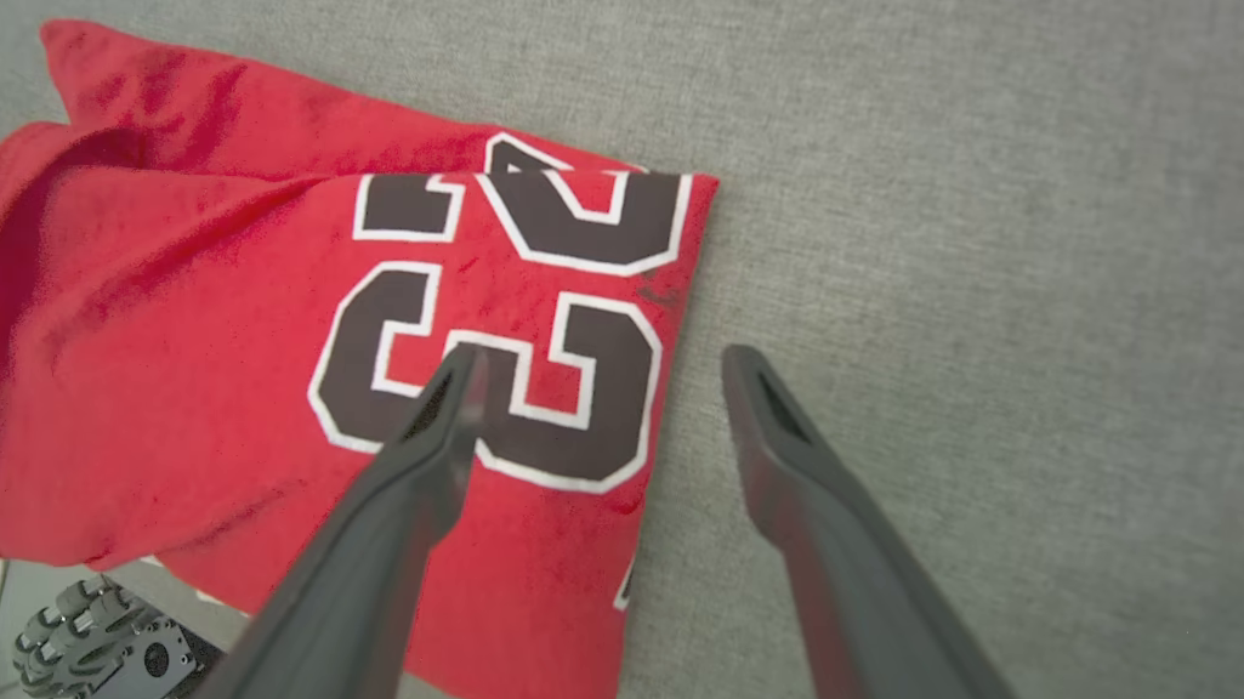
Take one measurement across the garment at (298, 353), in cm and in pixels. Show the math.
Actual span ≈ 14.5 cm
Opposite edges: (234, 607), (363, 96)
Apparent span = sqrt((363 - 234)^2 + (607 - 96)^2) = 527 px
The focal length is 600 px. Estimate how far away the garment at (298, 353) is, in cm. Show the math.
Depth = focal length * actual span / apparent span = 600 * 14.5 / 527 = 16.5 cm
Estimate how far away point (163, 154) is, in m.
0.17
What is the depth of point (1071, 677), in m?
0.13
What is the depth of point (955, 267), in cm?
14.0
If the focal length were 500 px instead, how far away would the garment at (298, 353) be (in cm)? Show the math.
Depth = focal length * actual span / apparent span = 500 * 14.5 / 527 = 13.8 cm
